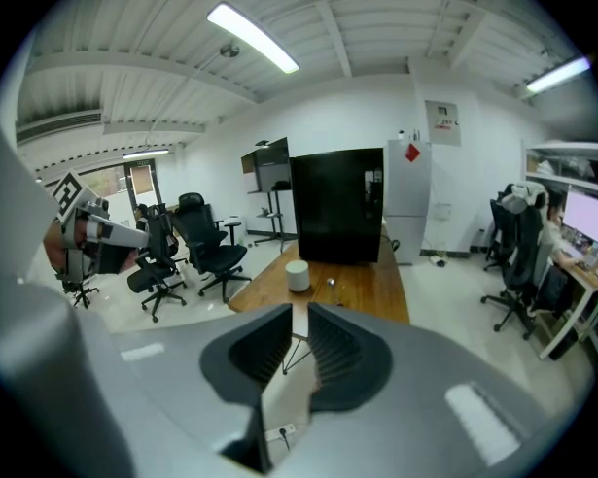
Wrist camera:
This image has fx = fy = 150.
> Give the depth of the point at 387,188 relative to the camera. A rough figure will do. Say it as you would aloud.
one hundred forty-two centimetres
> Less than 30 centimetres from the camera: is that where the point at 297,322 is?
no
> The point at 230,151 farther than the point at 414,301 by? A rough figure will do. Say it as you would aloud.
one hundred fifty-nine centimetres
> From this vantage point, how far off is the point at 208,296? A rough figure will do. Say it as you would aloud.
one hundred fifty-one centimetres
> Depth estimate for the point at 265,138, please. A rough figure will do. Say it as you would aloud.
two hundred thirty-three centimetres
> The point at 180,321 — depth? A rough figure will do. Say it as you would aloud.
one hundred fifteen centimetres
